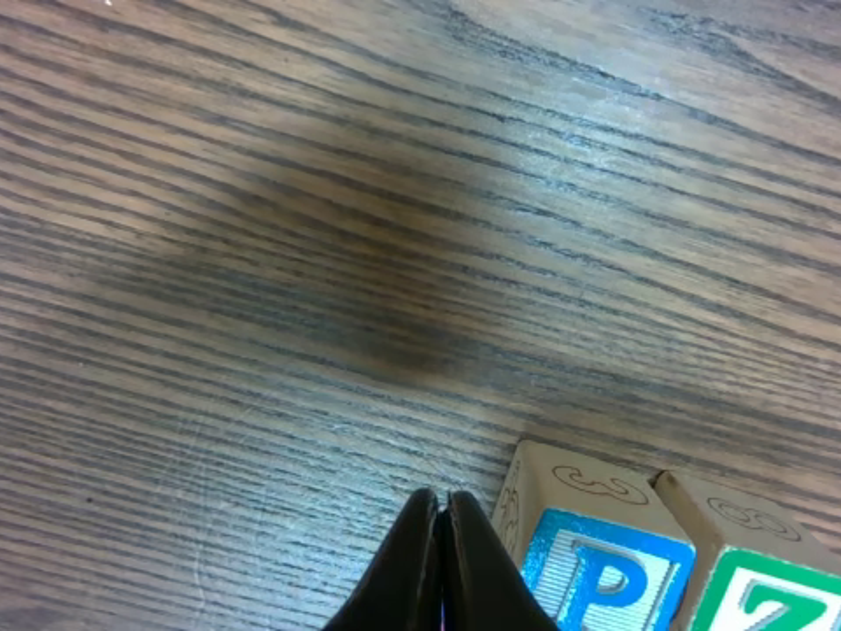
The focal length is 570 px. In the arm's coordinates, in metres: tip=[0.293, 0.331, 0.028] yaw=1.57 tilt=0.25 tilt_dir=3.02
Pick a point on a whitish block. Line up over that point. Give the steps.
Whitish block: pixel (594, 540)
Where the gripper would land: (435, 439)
Gap right in the picture ≈ 0.028 m
Gap up in the picture ≈ -0.006 m
Picture right, in the arm's axes = (cos(yaw), sin(yaw)) = (cos(1.57), sin(1.57)) = (0.001, 1.000)
Picture up, in the arm's axes = (-sin(yaw), cos(yaw)) = (-1.000, 0.001)
Move = gap right · picture right + gap up · picture up = 0.028 · (0.001, 1.000) + (-0.006) · (-1.000, 0.001) = (0.006, 0.028) m
New position = tip + move = (0.293, 0.331) + (0.006, 0.028) = (0.299, 0.359) m
Length of the move = √(0.006² + 0.028²) = 0.029 m
Lined up already (within 0.02 m)? 0.029 ≥ 0.02, so no
